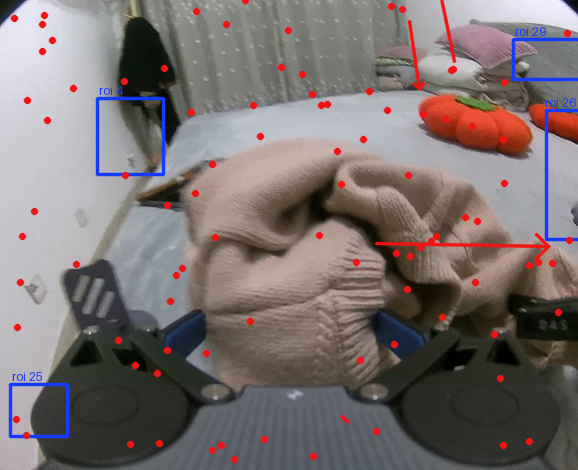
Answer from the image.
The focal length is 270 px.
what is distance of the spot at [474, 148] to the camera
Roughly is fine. approximately 56 cm
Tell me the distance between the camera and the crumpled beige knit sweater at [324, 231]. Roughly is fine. approximately 17 cm
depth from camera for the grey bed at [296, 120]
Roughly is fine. approximately 94 cm
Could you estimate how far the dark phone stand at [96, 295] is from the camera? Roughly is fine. approximately 19 cm
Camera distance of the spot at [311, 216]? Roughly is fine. approximately 19 cm
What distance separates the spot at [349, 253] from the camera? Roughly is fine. approximately 15 cm
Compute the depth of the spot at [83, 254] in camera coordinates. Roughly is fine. approximately 102 cm
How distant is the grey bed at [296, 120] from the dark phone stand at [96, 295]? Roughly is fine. approximately 93 cm
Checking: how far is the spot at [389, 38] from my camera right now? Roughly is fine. approximately 195 cm
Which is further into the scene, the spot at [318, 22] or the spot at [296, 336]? the spot at [318, 22]
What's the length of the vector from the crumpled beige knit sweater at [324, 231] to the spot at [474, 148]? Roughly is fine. approximately 65 cm
